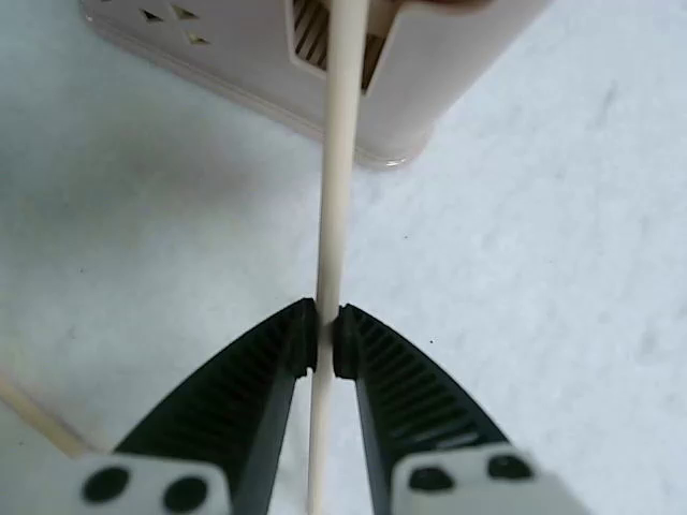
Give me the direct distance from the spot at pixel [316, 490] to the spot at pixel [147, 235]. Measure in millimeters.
116 mm.

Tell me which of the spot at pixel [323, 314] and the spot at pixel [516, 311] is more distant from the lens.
The spot at pixel [516, 311].

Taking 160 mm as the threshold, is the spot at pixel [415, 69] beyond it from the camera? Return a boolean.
False

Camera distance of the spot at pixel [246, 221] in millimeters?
192 mm.

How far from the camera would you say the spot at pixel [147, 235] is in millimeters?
188 mm.

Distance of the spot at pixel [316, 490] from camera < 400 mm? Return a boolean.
True

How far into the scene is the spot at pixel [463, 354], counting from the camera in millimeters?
199 mm.

